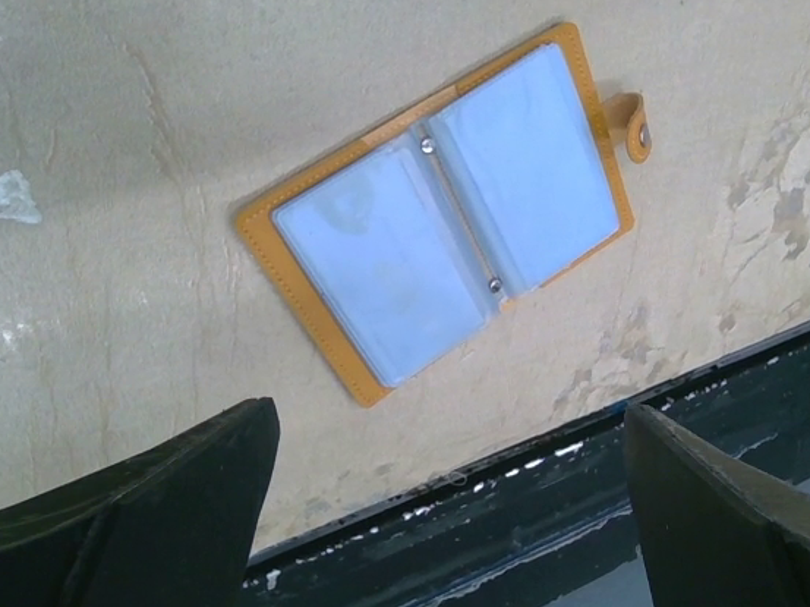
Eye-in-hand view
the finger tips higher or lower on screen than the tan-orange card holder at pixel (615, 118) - lower
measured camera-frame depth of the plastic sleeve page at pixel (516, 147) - 263 mm
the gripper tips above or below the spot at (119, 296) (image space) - below
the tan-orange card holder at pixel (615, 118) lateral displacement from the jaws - right: 71 mm
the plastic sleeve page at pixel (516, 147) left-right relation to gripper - right
